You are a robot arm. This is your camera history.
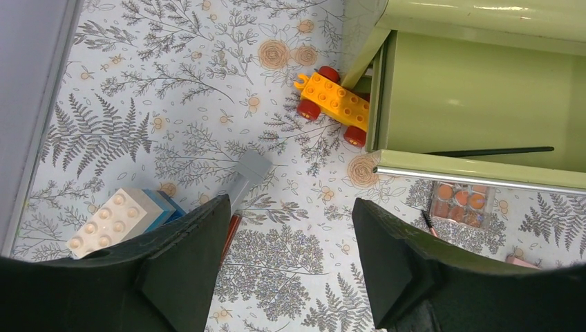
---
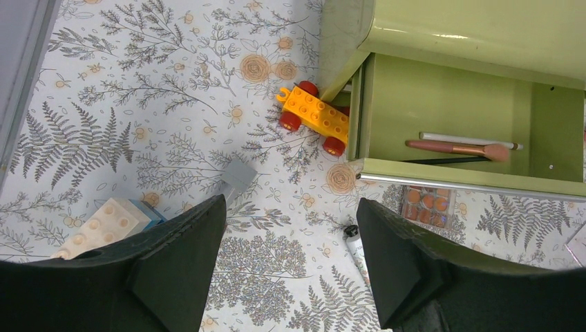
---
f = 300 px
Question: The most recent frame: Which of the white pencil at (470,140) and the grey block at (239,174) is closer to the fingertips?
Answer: Closest is the grey block.

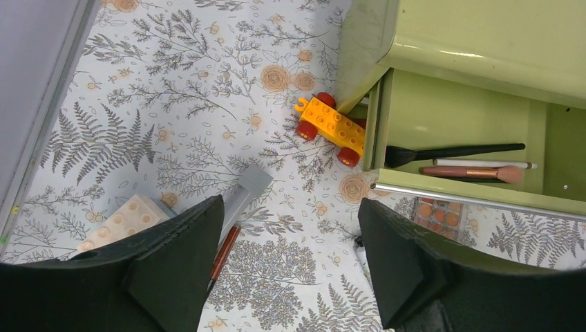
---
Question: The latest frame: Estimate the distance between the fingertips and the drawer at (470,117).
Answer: Something like 29.3 cm.

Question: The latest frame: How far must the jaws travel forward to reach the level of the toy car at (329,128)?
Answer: 19.6 cm or so.

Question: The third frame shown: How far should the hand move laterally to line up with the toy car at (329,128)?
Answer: 4.6 cm to the right, approximately.

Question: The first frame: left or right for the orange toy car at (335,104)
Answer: Confirmed: right.

